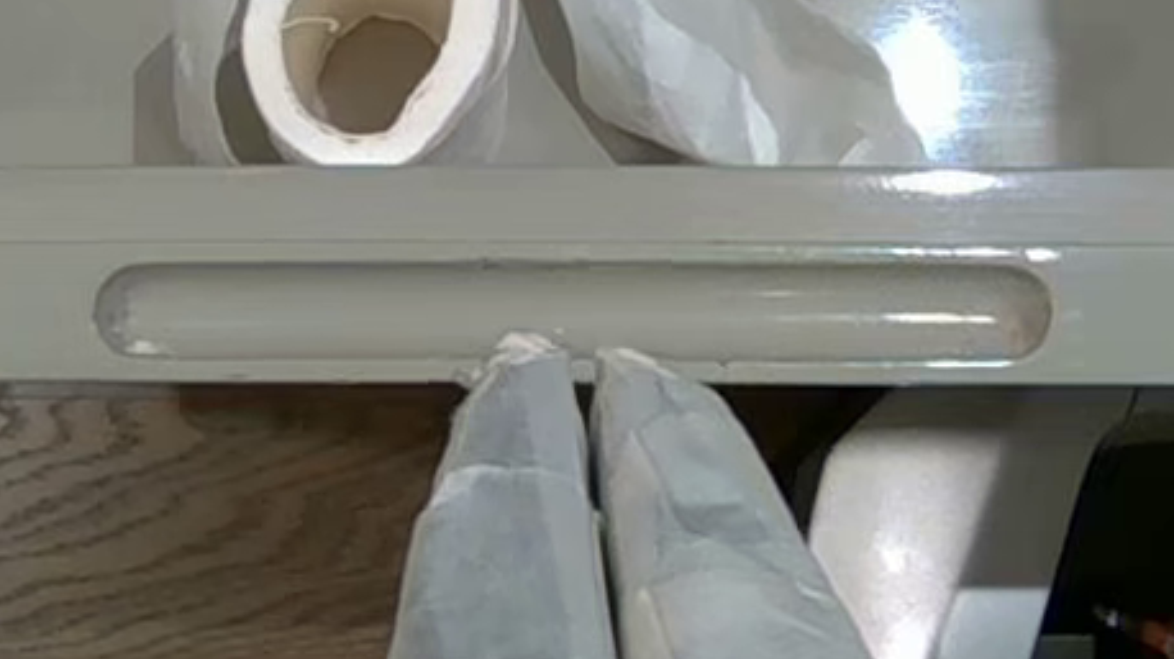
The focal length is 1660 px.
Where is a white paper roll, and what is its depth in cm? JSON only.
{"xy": [378, 37], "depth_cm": 35.0}
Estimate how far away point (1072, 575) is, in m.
0.585
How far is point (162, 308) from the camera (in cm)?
22.4
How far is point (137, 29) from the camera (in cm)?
41.9
